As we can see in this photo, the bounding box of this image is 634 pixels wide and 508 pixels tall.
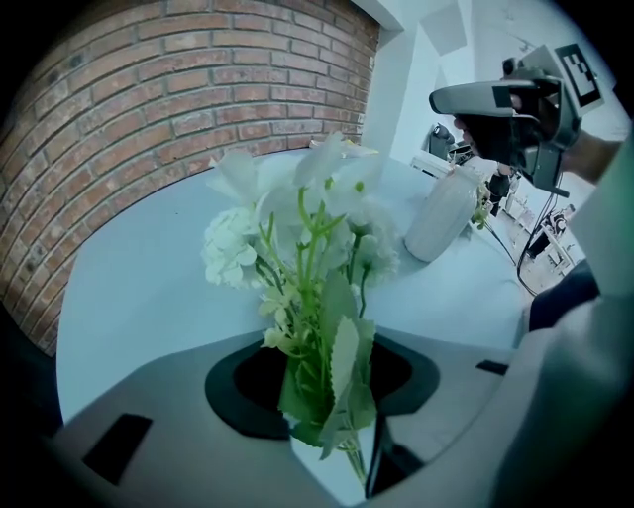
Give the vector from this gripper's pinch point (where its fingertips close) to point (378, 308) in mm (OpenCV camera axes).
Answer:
(54, 5, 34)

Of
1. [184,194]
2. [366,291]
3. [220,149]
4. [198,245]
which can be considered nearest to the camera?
[366,291]

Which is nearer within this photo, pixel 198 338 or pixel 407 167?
pixel 198 338

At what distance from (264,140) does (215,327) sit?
1.832 feet

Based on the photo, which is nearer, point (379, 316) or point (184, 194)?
point (379, 316)

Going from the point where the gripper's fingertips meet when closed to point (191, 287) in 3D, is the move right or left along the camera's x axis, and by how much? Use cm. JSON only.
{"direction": "left", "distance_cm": 15.3}

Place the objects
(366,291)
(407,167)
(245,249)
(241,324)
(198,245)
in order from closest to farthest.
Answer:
(245,249) < (241,324) < (366,291) < (198,245) < (407,167)

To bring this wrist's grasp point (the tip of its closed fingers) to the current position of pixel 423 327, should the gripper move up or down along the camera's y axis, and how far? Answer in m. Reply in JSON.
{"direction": "down", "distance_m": 0.027}

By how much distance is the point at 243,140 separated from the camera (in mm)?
380

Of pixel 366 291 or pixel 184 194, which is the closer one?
pixel 366 291

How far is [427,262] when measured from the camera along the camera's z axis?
0.190m

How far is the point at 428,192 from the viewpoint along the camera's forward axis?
37.4cm

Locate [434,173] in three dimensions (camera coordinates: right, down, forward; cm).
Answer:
(80.3, -55.2, 82.4)

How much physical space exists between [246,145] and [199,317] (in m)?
0.512

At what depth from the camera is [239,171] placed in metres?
0.074

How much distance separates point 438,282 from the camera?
16.9 centimetres

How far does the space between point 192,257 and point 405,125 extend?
3.277 ft

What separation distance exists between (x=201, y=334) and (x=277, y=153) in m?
0.570

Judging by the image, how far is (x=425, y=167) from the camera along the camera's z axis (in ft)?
2.784

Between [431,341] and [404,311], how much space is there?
0.049 meters

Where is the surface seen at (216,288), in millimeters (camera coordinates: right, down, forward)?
(-112, 39, 142)

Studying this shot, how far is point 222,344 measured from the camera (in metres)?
0.108

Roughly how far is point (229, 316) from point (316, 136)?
0.701m

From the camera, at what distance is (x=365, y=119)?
635mm

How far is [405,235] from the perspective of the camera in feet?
0.720

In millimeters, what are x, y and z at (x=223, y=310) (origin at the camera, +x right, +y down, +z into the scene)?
(-95, 58, 129)

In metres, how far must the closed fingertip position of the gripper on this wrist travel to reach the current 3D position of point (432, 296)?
0.138
